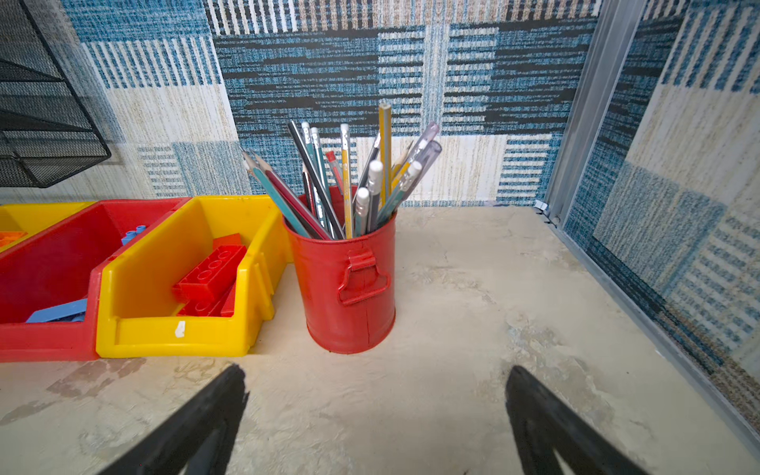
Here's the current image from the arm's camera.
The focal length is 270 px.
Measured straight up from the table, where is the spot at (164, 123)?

About 12.6 cm

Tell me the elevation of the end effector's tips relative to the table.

About 12.3 cm

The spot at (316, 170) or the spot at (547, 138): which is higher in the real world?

The spot at (316, 170)

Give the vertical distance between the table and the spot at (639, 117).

About 14.4 cm

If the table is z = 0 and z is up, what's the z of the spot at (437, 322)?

About 0.0 cm

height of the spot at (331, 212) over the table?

About 11.1 cm

